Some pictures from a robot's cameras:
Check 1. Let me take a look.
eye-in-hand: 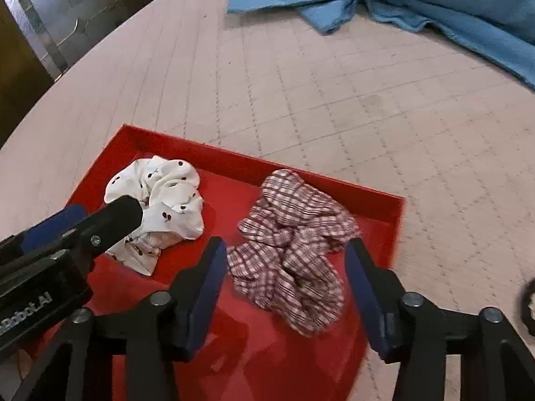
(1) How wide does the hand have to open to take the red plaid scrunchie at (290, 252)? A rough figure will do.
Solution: Just about 7 cm.
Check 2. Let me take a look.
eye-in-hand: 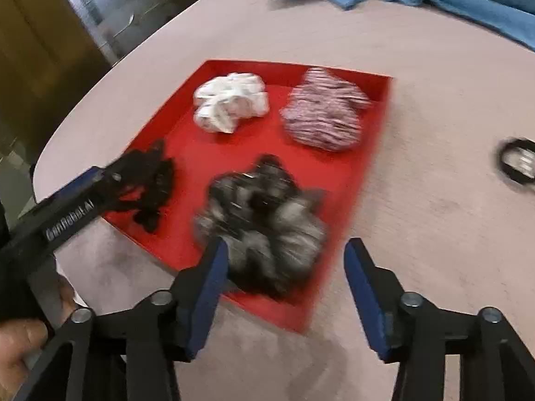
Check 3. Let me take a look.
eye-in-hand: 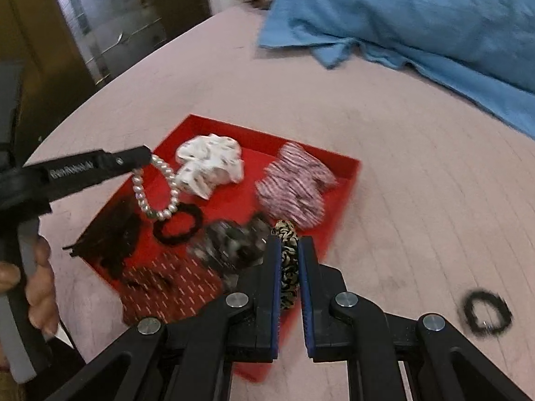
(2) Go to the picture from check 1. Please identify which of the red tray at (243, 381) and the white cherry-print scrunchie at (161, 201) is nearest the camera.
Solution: Pretty sure it's the red tray.
